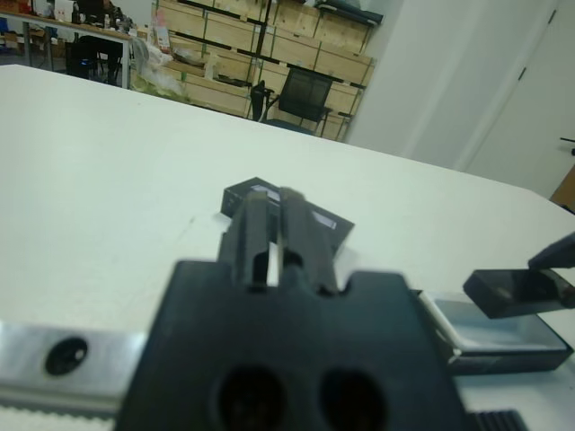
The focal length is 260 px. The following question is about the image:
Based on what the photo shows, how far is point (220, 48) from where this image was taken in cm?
240.5

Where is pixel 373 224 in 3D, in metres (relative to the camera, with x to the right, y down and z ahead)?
(0.118, 0.009, 0.306)

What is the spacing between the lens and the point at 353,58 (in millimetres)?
2384

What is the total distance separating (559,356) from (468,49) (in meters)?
2.81

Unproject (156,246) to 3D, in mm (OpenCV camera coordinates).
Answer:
(-81, 21, 187)

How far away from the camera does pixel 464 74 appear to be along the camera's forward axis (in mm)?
2191

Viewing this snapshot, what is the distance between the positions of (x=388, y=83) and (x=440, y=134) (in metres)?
0.69

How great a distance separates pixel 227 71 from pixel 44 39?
2.37 metres

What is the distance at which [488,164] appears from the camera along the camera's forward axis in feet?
7.60

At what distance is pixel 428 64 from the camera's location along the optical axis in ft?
7.13

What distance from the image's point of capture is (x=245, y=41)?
7.818 feet

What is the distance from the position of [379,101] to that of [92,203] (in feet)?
8.50

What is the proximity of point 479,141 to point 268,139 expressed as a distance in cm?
277.8

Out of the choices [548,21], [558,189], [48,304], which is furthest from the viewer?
[548,21]

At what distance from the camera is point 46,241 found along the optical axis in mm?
165

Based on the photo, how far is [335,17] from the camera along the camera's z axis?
2.34m

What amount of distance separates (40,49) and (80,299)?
14.498ft

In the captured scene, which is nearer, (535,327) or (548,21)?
(535,327)

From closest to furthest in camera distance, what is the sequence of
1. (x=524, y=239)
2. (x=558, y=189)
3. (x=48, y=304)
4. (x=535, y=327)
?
(x=48, y=304) → (x=535, y=327) → (x=524, y=239) → (x=558, y=189)

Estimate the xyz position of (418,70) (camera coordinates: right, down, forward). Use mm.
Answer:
(1222, -1220, 2199)

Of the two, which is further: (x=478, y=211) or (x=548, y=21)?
(x=548, y=21)

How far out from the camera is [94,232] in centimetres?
18.3
